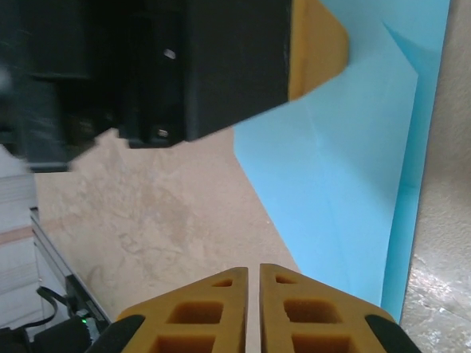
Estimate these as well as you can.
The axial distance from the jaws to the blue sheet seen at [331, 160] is 5.8 centimetres.
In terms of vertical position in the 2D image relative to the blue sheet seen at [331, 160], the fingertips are further down.
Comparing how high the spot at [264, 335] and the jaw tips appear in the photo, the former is lower.
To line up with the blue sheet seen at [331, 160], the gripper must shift right.
